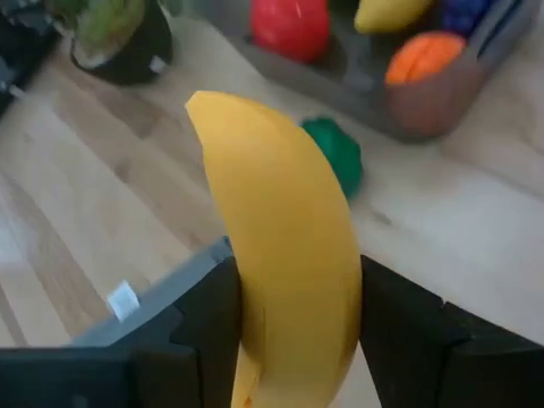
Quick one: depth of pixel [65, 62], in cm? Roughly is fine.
47

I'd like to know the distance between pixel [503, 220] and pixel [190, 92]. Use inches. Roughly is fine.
11

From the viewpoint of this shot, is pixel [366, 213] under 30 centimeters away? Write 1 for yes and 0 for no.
1

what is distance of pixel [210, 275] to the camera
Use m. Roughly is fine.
0.09

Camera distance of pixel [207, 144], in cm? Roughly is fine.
9

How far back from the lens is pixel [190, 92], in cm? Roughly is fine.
35

